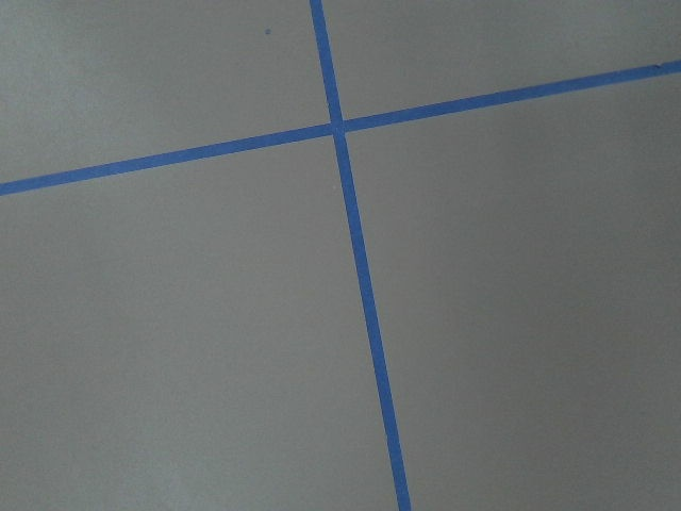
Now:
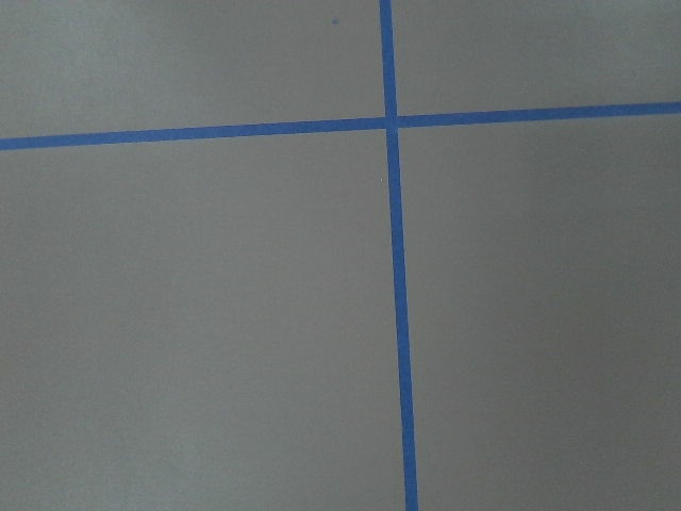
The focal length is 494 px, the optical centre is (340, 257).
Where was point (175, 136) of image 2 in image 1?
[119, 170]
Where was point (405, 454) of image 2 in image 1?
[393, 461]
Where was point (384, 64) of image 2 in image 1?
[323, 69]
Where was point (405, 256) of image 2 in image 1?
[368, 261]
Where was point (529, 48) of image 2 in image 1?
[467, 34]
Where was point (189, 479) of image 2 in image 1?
out of view
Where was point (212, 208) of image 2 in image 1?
[166, 237]
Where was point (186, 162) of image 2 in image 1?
[134, 194]
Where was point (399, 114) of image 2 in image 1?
[345, 118]
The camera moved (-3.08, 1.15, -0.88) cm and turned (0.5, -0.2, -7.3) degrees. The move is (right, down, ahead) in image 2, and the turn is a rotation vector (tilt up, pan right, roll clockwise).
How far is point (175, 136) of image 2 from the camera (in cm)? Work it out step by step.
Same point in image 1: (119, 170)
Lens distortion: small
With the camera's turn undone = (119, 170) rotated by (-0.5, 0.2, 7.3) degrees = (134, 147)
Shift in x = 134 - 175 = -41 px
Pixels from centre = 134 - 340 = -206 px
Depth = (focal length * move right - pixels from centre * move ahead) / shift = (494 * (-3.08) - (-206) * (-0.88)) / (-41) = (-1521.52 - 181.28) / (-41) = -1702.8 / (-41) = 41.5 cm
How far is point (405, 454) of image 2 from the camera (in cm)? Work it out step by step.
Same point in image 1: (393, 461)
Lens distortion: small
With the camera's turn undone = (393, 461) rotated by (-0.5, 0.2, 7.3) degrees = (368, 471)
Shift in x = 368 - 405 = -37 px
Pixels from centre = 368 - 340 = 28 px
Depth = (focal length * move right - pixels from centre * move ahead) / shift = (494 * (-3.08) - 28 * (-0.88)) / (-37) = (-1521.52 - (-24.64)) / (-37) = -1496.88 / (-37) = 40.5 cm
